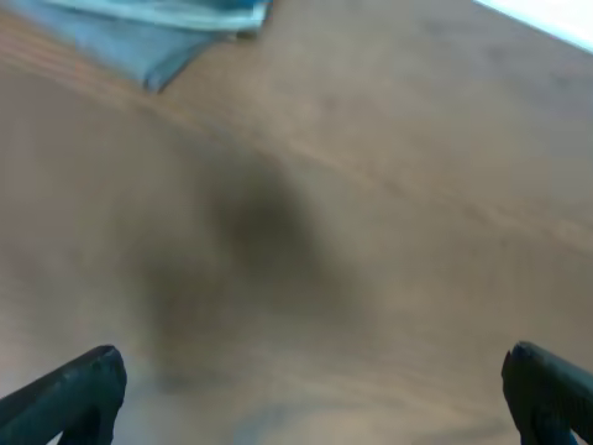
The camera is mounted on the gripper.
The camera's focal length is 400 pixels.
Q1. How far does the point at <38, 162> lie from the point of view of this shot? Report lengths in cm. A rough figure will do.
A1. ~29cm

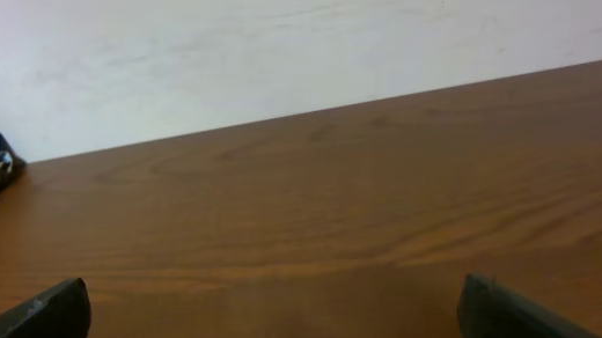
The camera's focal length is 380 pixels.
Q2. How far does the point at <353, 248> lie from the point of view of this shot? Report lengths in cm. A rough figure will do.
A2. ~34cm

